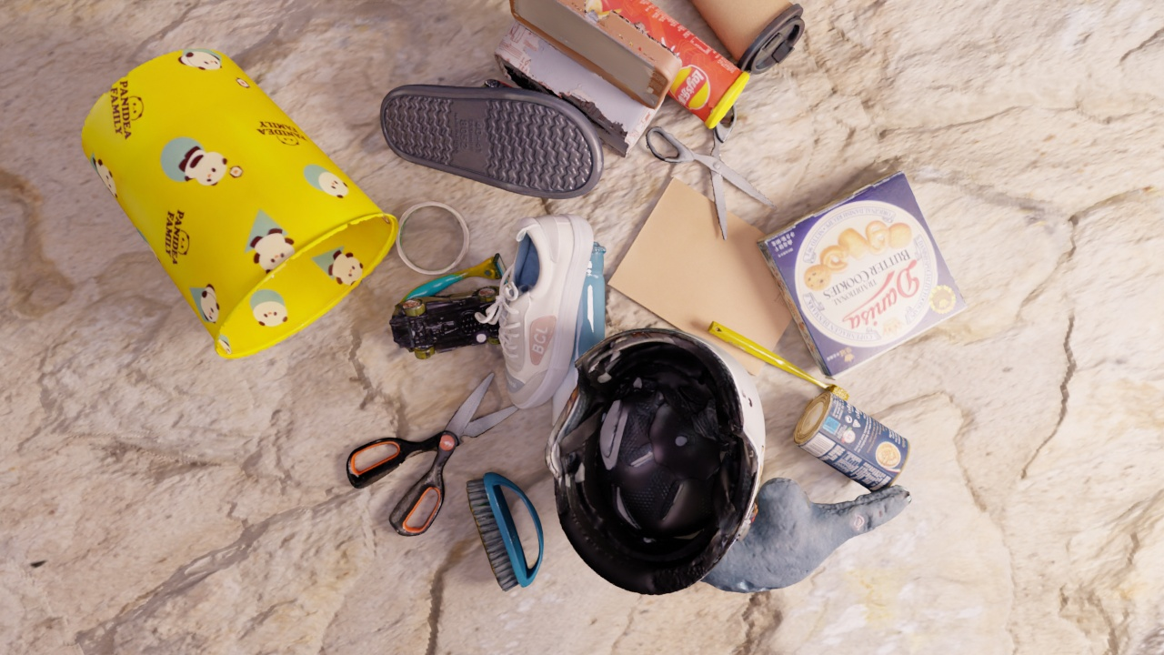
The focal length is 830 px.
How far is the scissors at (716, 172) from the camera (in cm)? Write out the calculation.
Edges: (645, 133), (772, 205)
Physical size across the view ≈ 17.0 cm
Apparent size = √((772 - 645)² + (205 - 133)²) = 146 px
Distance = focal length · physical size / apparent size = 830 · 17.0 / 146 = 96.6 cm
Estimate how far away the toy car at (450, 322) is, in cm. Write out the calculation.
Edges: (393, 341), (498, 325)
Physical size across the view ≈ 12.3 cm
Apparent size = √((498 - 393)² + (341 - 325)²) = 106 px
Distance = focal length · physical size / apparent size = 830 · 12.3 / 106 = 96.3 cm
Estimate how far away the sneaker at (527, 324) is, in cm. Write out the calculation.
Edges: (552, 215), (518, 408)
Physical size across the view ≈ 21.4 cm
Apparent size = √((552 - 518)² + (408 - 215)²) = 196 px
Distance = focal length · physical size / apparent size = 830 · 21.4 / 196 = 90.6 cm
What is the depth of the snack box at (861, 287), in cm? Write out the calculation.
Edges: (791, 311), (935, 240)
Physical size across the view ≈ 18.6 cm
Apparent size = √((935 - 791)² + (311 - 240)²) = 161 px
Distance = focal length · physical size / apparent size = 830 · 18.6 / 161 = 95.9 cm
